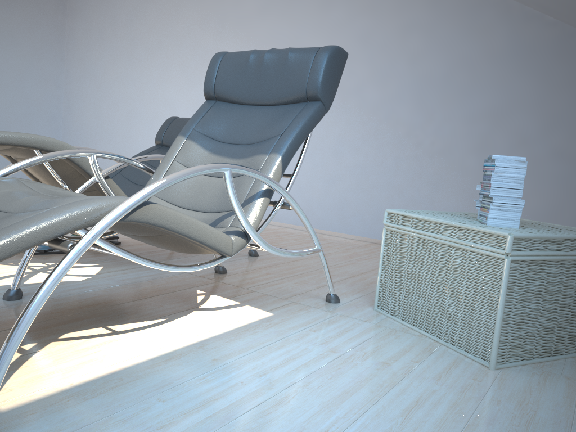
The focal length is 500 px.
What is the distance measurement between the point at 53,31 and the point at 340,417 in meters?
7.40

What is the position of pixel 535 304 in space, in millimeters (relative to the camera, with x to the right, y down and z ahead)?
(950, 340, 1912)

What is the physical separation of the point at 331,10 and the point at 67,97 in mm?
4379

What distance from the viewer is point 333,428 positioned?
1.33 metres

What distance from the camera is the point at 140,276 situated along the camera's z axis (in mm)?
2730

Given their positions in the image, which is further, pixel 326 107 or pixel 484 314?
pixel 326 107

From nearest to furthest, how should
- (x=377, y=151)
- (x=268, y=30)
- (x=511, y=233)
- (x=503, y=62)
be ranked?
(x=511, y=233) < (x=503, y=62) < (x=377, y=151) < (x=268, y=30)

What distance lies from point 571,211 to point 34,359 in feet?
12.4

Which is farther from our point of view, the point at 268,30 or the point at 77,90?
the point at 77,90

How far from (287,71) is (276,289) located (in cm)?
114

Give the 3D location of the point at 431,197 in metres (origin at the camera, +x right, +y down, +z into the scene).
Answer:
(1.27, -0.17, 4.42)

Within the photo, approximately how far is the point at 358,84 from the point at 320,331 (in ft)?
10.6

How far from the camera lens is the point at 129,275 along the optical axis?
272 centimetres

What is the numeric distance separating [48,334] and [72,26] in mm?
6606

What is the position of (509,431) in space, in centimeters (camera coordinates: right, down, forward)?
(62, 61, 140)

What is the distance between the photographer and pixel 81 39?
23.2 ft

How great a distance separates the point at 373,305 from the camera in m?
2.57

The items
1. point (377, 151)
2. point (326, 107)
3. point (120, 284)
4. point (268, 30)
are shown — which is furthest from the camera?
point (268, 30)

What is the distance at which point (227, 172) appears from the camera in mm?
1729

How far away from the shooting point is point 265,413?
1382mm

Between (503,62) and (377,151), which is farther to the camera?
(377,151)

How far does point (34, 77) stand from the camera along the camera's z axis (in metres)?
6.97

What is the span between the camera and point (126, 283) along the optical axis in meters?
2.56
